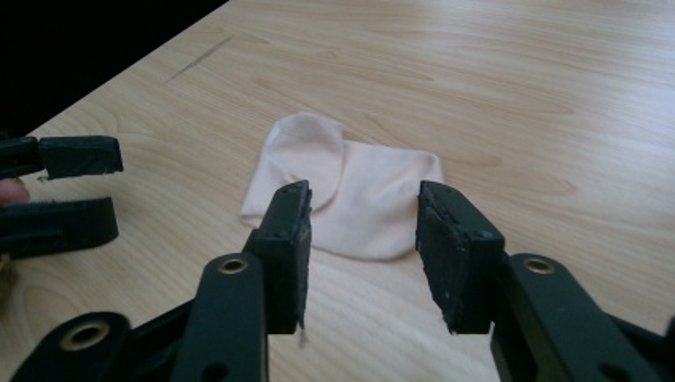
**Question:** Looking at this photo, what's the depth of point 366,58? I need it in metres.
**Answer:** 0.30 m

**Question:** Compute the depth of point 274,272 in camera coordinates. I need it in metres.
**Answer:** 0.07 m

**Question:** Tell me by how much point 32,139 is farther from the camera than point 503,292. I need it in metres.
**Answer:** 0.13 m

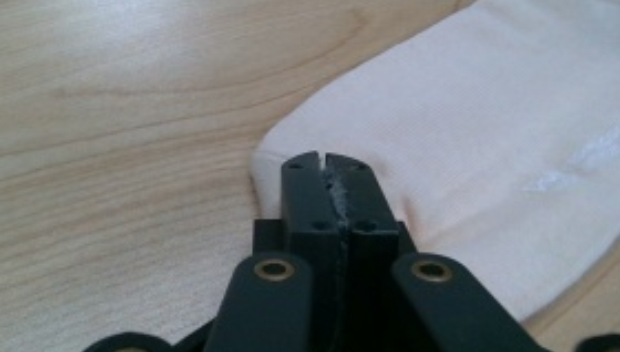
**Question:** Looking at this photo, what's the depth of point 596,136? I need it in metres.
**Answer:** 0.15 m

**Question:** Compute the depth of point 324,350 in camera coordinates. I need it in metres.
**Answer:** 0.08 m

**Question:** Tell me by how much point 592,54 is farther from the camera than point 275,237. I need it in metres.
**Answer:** 0.09 m

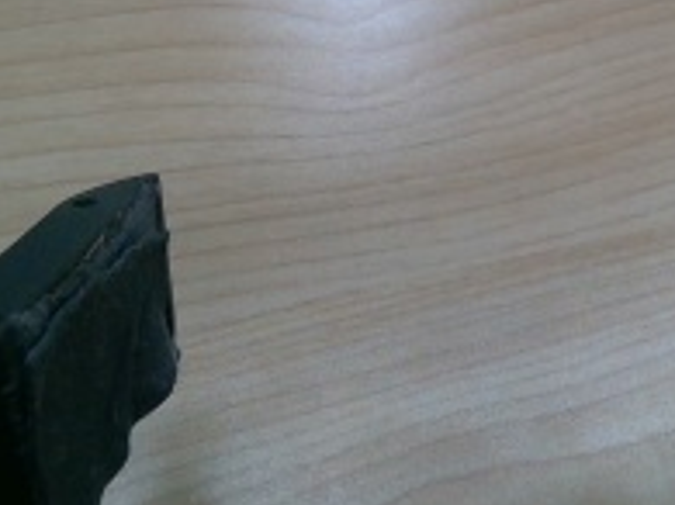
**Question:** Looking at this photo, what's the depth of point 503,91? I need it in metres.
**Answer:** 0.16 m

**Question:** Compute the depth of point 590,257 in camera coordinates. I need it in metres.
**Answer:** 0.14 m

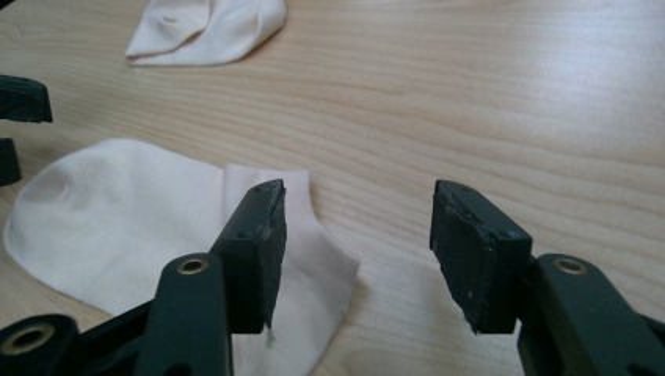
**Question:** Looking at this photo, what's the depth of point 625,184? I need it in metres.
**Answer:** 0.13 m

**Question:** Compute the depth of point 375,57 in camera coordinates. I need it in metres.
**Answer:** 0.20 m

